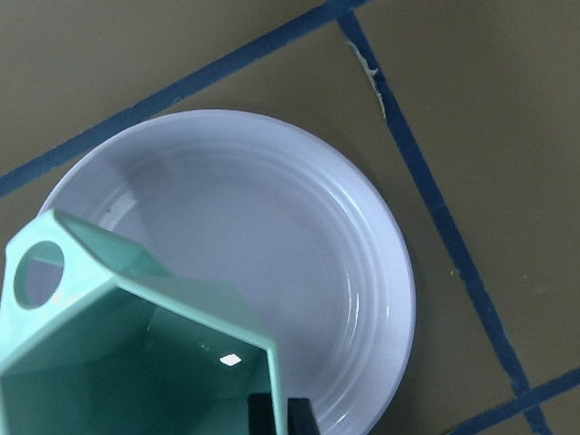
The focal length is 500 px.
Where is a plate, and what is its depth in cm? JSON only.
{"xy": [239, 199], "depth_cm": 26.3}
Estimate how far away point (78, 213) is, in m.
0.253
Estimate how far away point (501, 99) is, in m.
0.258
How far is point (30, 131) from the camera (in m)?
0.264
